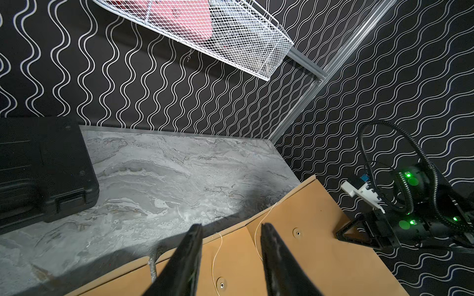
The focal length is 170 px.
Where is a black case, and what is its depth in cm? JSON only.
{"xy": [48, 181], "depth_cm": 25.8}
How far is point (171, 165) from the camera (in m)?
0.477
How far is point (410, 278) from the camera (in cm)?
55.2
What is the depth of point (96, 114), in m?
0.442
